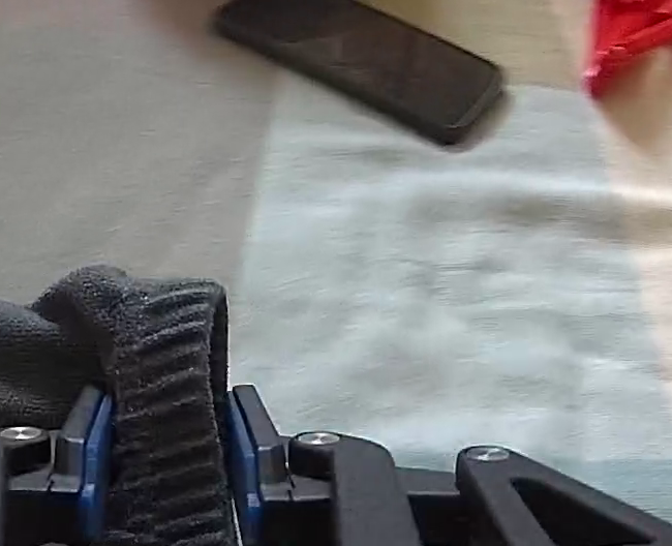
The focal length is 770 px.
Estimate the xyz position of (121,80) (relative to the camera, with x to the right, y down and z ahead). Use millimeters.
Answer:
(-110, -101, 381)

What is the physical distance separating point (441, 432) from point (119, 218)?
159mm

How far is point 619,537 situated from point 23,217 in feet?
0.943

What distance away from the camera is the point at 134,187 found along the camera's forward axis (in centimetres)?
32.8

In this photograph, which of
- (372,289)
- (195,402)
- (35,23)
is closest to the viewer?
(195,402)

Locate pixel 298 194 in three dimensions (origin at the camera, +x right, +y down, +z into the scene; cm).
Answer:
(-1.6, -3.4, 33.7)

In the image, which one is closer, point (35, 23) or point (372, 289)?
point (372, 289)

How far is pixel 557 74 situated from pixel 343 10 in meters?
0.132

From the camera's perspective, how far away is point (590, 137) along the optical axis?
391 millimetres

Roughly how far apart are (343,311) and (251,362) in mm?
43

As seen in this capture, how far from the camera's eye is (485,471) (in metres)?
0.093

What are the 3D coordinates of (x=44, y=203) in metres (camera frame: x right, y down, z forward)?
(-0.125, -0.030, 0.315)

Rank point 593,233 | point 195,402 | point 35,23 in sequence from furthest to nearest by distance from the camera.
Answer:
point 35,23
point 593,233
point 195,402

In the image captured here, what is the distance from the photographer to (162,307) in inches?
5.36

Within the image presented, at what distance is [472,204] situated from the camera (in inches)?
13.49

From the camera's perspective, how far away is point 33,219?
1.010 feet

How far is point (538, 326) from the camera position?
0.297m

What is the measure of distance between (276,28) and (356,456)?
35.8 cm

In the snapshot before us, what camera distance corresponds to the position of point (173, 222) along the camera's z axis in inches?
12.43

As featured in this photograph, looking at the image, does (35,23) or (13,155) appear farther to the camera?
(35,23)

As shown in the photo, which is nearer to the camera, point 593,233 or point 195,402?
point 195,402

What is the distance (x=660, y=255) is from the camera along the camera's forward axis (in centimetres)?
33.2

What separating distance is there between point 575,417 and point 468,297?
6.6 cm
